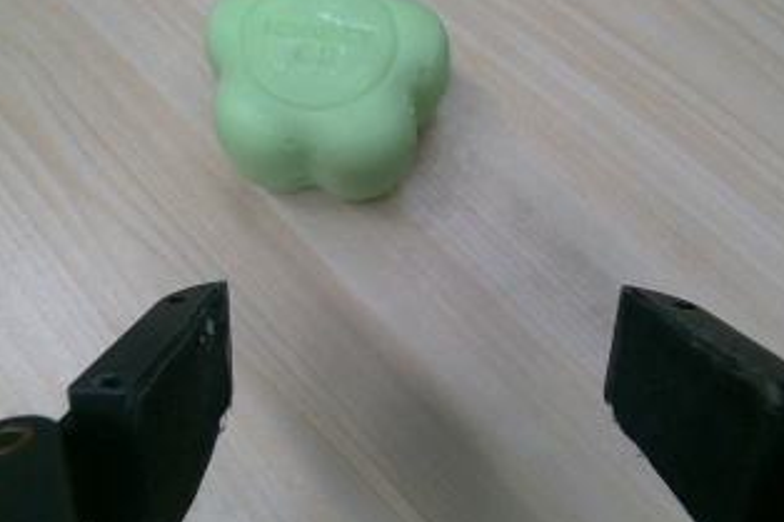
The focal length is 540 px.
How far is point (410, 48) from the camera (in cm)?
13.3
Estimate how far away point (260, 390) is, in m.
0.15
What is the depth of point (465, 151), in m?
0.16
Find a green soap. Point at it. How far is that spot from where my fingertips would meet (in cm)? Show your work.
Where the fingertips would meet: pixel (409, 306), depth ≈ 11.2 cm
Green soap: pixel (328, 48), depth ≈ 13.2 cm
Forward = object depth - fingertip depth = 13.2 - 11.2 = 2.0 cm
Right of the fingertips ≈ -1.8 cm
Down from the fingertips ≈ -6.1 cm
Distance = √(forward² + right² + down²) = √(2.0² + (-1.8)² + (-6.1)²) = 6.7 cm
